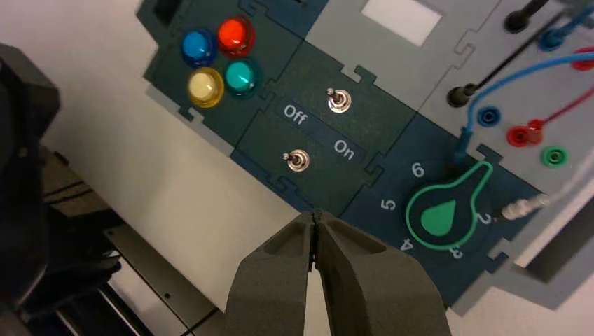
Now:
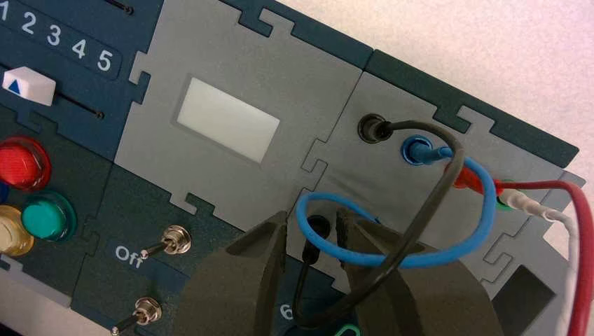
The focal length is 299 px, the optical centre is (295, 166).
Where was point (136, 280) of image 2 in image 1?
[295, 134]
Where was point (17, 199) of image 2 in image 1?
[220, 63]
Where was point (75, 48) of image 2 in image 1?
out of view
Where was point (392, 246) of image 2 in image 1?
on the gripper
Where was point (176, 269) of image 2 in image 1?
[332, 128]
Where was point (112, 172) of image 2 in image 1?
[300, 47]
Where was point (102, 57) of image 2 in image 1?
out of view
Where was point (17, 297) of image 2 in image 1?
[144, 186]
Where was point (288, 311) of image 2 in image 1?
[419, 169]
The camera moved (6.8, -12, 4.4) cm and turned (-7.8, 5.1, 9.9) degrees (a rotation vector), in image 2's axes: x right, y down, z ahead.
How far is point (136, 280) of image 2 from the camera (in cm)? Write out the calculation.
Same point in image 1: (295, 134)
Lens distortion: small
Without the rotation = (295, 134) rotated by (7.8, -5.1, -9.9) degrees = (259, 95)
Disparity in y = 95 - 280 = -185 px
Pixels from centre = 95 - 166 = -71 px
Depth = (focal length · move down - pixels from centre · move ahead) / disparity = (299 · (-12) - (-71) · 4.4) / (-185) = (-3588 - (-312.4)) / (-185) = -3275.6 / (-185) = 17.7 cm
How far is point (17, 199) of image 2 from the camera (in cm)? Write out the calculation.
Same point in image 1: (220, 63)
Lens distortion: small
Without the rotation = (220, 63) rotated by (7.8, -5.1, -9.9) degrees = (164, 30)
Disparity in y = 30 - 199 = -169 px
Pixels from centre = 30 - 166 = -136 px
Depth = (focal length · move down - pixels from centre · move ahead) / disparity = (299 · (-12) - (-136) · 4.4) / (-169) = (-3588 - (-598.4)) / (-169) = -2989.6 / (-169) = 17.7 cm
